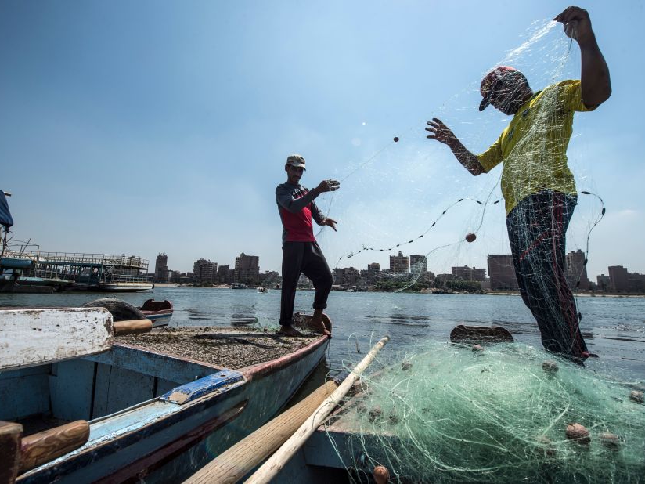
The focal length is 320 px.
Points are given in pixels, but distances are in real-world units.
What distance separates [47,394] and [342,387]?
317cm

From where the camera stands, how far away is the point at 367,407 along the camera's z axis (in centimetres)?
245

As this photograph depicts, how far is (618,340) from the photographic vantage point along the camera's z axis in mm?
10797

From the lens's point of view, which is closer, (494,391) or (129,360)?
(494,391)

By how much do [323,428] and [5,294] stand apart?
1754 inches

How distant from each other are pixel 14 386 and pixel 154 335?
5.12 ft

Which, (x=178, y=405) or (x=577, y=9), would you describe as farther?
(x=577, y=9)

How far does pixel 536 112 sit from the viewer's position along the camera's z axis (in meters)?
3.12

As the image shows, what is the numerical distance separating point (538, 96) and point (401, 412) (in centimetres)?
325

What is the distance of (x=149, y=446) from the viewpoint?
1.60 m

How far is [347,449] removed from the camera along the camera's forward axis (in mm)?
2177

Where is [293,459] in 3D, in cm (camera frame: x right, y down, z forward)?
(-19, 147, 214)

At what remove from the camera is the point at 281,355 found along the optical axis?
3574mm

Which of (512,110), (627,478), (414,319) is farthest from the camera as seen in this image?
(414,319)

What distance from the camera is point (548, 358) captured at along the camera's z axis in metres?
2.70

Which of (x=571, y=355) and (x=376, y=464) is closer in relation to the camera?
(x=376, y=464)

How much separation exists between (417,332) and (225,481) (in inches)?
473

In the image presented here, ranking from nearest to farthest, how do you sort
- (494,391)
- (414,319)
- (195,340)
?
(494,391) < (195,340) < (414,319)

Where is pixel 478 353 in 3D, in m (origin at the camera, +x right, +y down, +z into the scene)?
(1.49, 1.07, 3.06)

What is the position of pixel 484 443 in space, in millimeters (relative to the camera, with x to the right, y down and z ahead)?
(958, 1193, 1889)

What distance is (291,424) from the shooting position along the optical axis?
87.5 inches

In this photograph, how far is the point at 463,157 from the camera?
4.19 meters

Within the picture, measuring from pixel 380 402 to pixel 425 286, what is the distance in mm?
4969
